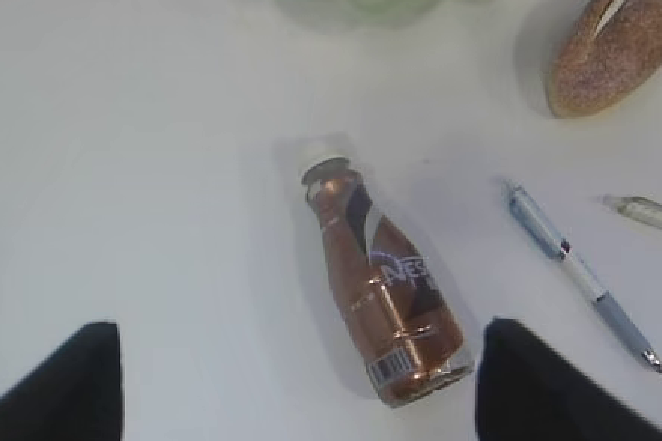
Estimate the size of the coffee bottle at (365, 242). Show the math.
Actual size: about 14.8 cm
Endpoints: (328, 159), (431, 390)
Size in pixels = sqrt((431 - 328)^2 + (390 - 159)^2) = 253 px
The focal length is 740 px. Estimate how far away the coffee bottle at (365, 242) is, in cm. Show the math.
Depth = focal length * actual size / size in pixels = 740 * 14.8 / 253 = 43.3 cm
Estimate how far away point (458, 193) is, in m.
0.488
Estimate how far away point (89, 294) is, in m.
0.460
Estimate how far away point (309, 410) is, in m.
0.439
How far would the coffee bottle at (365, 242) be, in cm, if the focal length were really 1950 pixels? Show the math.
Depth = focal length * actual size / size in pixels = 1950 * 14.8 / 253 = 114.1 cm
